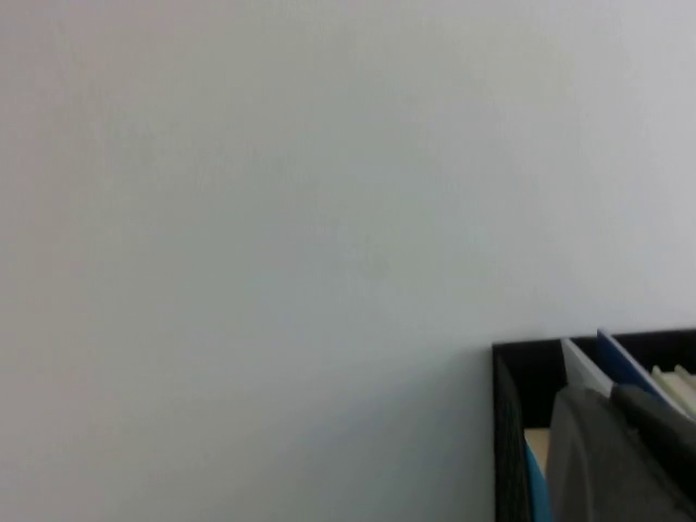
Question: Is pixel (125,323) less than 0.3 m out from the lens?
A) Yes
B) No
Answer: B

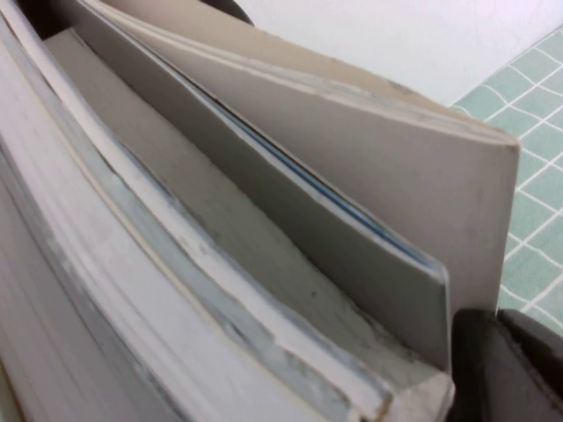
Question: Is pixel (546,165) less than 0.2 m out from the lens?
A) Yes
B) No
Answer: B

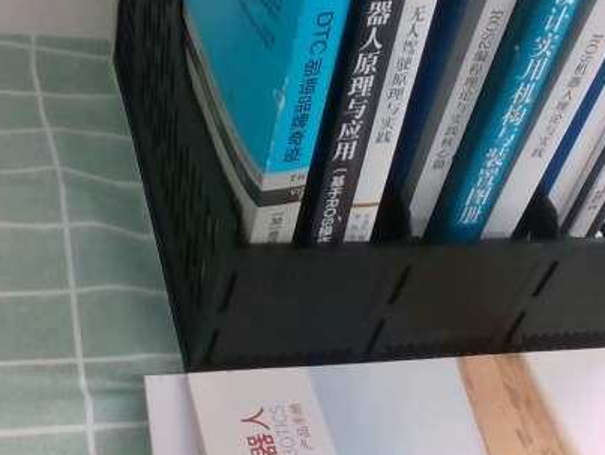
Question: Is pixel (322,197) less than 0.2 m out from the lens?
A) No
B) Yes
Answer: A

